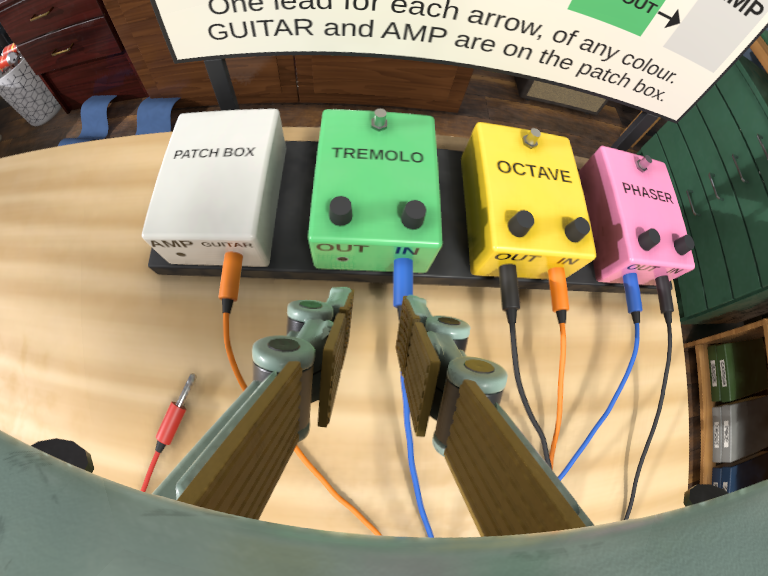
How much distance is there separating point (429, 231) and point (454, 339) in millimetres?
106

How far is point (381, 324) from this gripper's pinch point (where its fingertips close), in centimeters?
11.5

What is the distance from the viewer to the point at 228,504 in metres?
0.065

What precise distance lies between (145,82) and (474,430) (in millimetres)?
1614

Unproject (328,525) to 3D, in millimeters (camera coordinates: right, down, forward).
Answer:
(-43, 186, 261)

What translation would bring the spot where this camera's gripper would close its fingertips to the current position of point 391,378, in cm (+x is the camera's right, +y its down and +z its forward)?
(1.0, 4.9, 10.2)

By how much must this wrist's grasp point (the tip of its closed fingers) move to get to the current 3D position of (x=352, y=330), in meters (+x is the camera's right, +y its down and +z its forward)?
(-0.021, 0.011, 0.111)

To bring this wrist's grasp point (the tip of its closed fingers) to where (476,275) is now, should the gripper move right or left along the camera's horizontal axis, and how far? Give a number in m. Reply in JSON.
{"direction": "right", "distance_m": 0.080}

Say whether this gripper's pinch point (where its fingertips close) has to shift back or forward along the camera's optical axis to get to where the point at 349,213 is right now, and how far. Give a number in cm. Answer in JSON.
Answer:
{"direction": "forward", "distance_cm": 4.3}

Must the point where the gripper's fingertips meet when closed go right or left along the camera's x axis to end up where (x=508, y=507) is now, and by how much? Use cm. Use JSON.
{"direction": "right", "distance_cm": 3.4}

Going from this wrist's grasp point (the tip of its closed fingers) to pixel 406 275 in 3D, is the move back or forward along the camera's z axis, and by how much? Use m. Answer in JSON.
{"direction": "forward", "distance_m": 0.070}

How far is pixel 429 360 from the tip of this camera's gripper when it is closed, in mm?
70

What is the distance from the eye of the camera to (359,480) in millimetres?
274

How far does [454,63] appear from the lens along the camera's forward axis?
0.866 feet

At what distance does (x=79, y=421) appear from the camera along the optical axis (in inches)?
10.17

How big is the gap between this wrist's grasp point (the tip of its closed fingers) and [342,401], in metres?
0.117

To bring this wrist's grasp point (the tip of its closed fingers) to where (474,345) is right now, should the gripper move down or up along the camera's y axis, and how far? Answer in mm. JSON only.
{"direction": "down", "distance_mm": 25}

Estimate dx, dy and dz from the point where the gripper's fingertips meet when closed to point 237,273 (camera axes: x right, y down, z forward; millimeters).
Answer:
(-100, -33, 63)

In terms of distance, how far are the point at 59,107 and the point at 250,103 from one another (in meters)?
1.078

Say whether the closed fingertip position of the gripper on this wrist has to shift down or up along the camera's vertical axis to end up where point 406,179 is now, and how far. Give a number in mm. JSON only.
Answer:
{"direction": "up", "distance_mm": 100}
